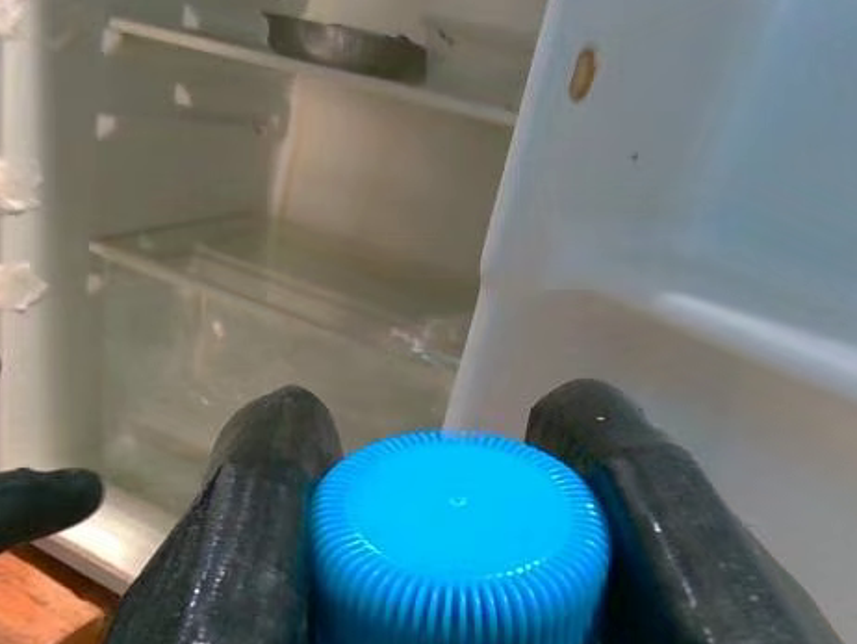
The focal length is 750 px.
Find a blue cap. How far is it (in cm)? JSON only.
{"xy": [462, 544], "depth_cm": 6.7}
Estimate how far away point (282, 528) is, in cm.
6.8
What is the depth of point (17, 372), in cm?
60.4
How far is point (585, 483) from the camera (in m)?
0.078
